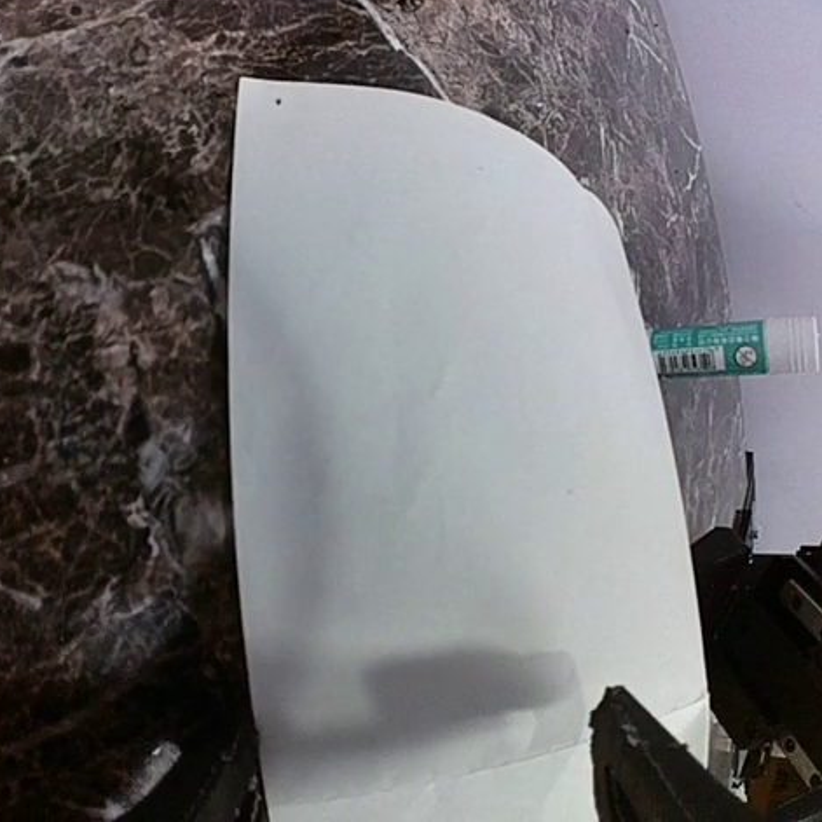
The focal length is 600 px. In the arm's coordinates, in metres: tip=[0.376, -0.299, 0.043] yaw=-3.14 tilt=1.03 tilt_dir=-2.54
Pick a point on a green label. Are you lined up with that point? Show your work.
Green label: pixel (719, 349)
Going straight down, the gripper lands at: (338, 694)
Gap right in the image ≈ 0.179 m
Gap up in the image ≈ 0.087 m
Image right, in the arm's axes = (cos(yaw), sin(yaw)) = (cos(-3.14), sin(-3.14)) = (-1.000, -0.002)
Image up, in the arm's axes = (-sin(yaw), cos(yaw)) = (0.002, -1.000)
Move = gap right × image right + gap up × image up = 0.179 × (-1.000, -0.002) + 0.087 × (0.002, -1.000) = (-0.179, -0.087) m
New position = tip + move = (0.376, -0.299) + (-0.179, -0.087) = (0.197, -0.386) m
Distance to move = √((-0.179)² + (-0.087)²) = 0.199 m
Lined up (within 0.02 m)? 0.199 ≥ 0.02, so no
